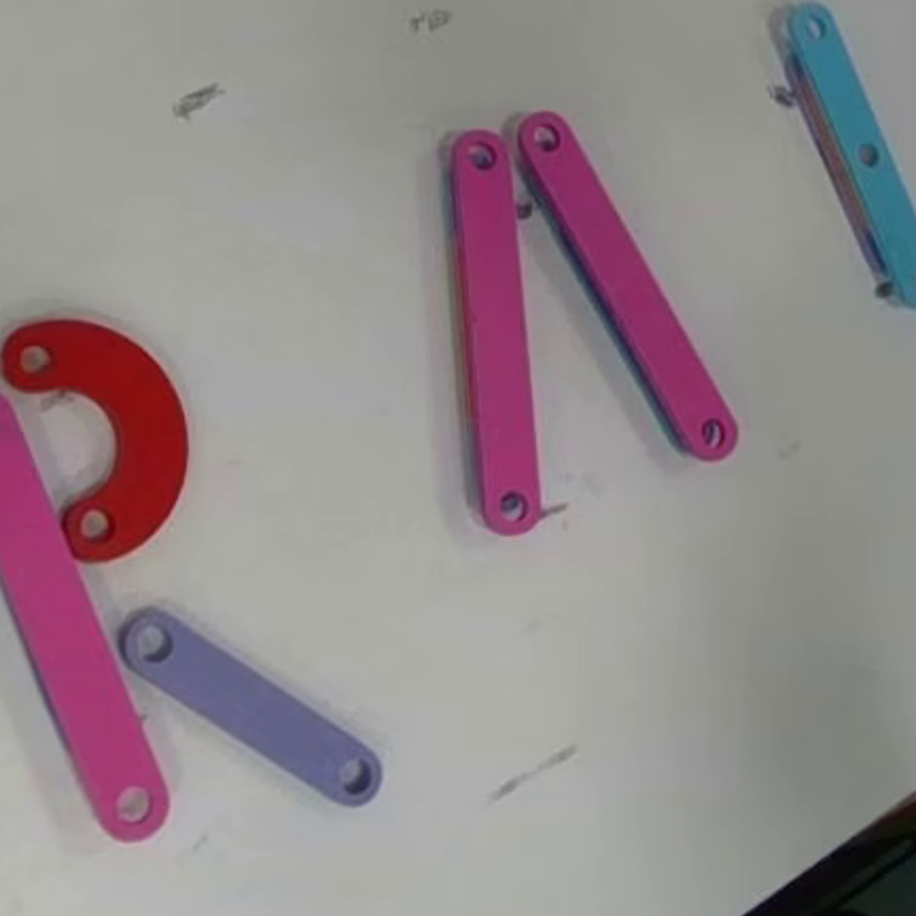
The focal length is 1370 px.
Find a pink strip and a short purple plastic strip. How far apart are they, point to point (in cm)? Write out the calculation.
Pink strip: pixel (41, 582), depth ≈ 37.4 cm
Short purple plastic strip: pixel (558, 168), depth ≈ 45.4 cm
Difference across the image ≈ 19.7 cm
Depth difference = 45.4 − 37.4 = 8.0 cm
Straight-line distance = √(difference across the image² + depth difference²) = √(19.7² + 8.0²) = 21.3 cm
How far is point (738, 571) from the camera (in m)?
0.460
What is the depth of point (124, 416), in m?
0.396
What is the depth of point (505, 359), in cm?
43.3
